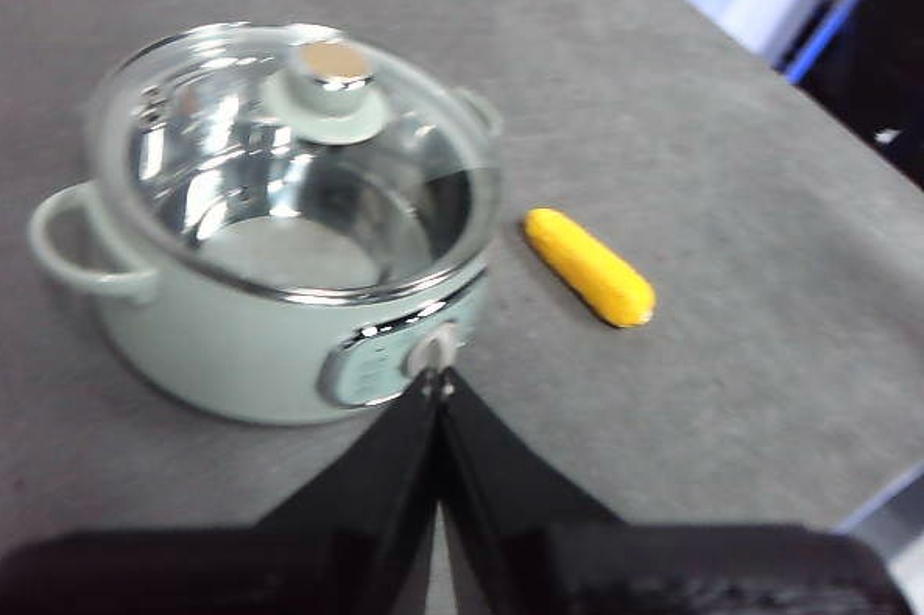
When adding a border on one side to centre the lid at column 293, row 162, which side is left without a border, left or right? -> Right
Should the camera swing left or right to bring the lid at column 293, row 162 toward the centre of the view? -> Left
